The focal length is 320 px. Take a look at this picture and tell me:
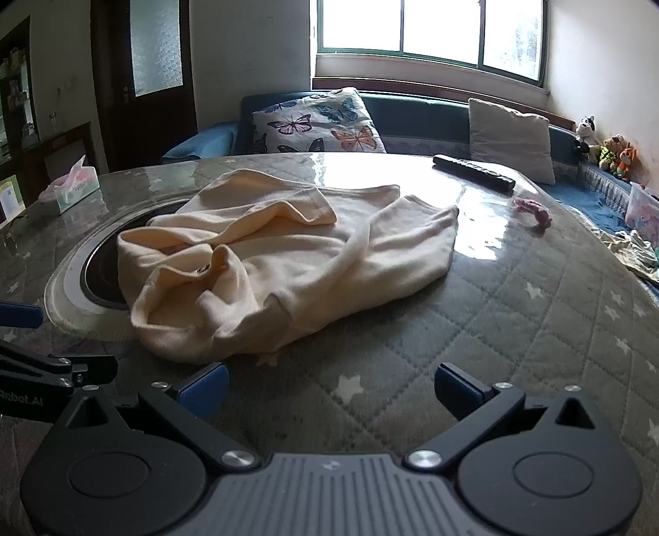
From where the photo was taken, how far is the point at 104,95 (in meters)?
1.716

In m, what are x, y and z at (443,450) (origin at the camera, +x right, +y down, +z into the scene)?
(0.024, 0.039, 0.057)

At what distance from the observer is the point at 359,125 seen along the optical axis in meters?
1.538

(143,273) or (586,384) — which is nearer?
(586,384)

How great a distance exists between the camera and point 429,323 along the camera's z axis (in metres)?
0.228

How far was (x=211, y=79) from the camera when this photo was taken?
1.701 meters

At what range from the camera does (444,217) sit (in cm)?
34.7

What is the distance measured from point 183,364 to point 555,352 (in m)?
0.277

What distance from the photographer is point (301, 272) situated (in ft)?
0.886

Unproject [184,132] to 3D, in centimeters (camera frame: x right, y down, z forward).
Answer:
(-105.7, -100.4, 200.7)

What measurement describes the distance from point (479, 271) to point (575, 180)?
7.168ft

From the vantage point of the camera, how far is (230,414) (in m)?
0.165

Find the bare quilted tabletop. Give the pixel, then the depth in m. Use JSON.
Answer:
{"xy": [503, 335], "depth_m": 0.215}

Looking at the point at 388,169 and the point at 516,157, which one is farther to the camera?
the point at 516,157

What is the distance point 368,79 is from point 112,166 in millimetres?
2079

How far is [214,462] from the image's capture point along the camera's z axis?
53 mm

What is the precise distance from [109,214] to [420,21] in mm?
2749

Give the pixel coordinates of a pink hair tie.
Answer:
[535, 210]

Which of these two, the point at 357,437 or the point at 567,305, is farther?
the point at 567,305
